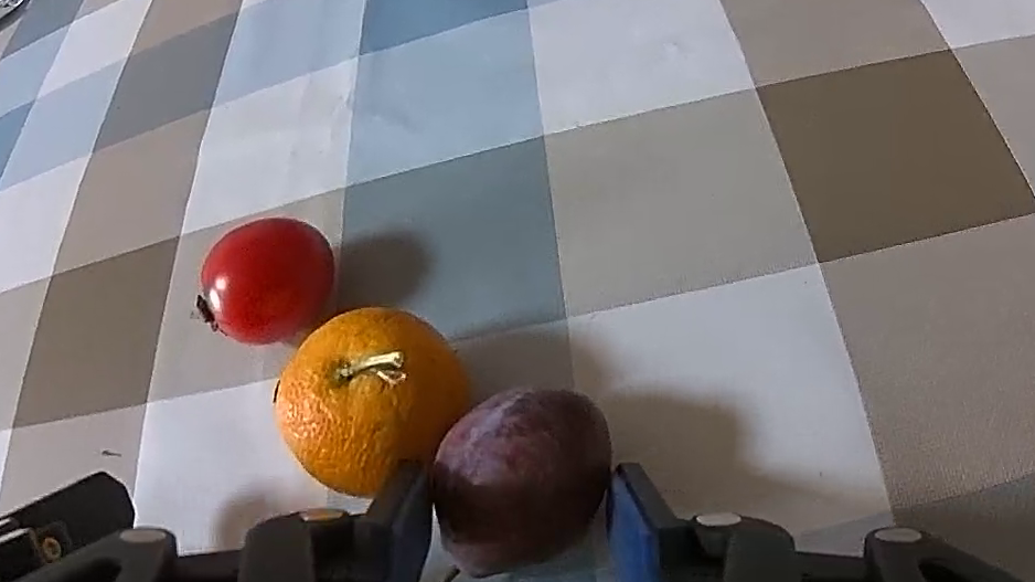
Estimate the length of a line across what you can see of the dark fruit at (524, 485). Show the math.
Actual size ≈ 3.0 cm
Edge pixels: (505, 392), (541, 562)
Apparent size = √((541 − 505)² + (562 − 392)²) = 174 px
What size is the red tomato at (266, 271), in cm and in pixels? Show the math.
Actual size ≈ 3.3 cm
Edge pixels: (259, 343), (273, 217)
Apparent size = √((273 − 259)² + (343 − 217)²) = 127 px
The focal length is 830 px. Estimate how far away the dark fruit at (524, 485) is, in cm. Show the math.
Distance from the camera = focal length × actual size / apparent size = 830 × 3.0 / 174 = 14.3 cm
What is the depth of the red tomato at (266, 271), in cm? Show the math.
Distance from the camera = focal length × actual size / apparent size = 830 × 3.3 / 127 = 21.6 cm
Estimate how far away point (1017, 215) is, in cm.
18.1
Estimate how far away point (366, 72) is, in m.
0.279
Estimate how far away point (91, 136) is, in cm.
31.6
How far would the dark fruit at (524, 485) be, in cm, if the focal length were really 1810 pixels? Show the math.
Distance from the camera = focal length × actual size / apparent size = 1810 × 3.0 / 174 = 31.2 cm
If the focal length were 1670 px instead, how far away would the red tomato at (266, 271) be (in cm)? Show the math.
Distance from the camera = focal length × actual size / apparent size = 1670 × 3.3 / 127 = 43.4 cm
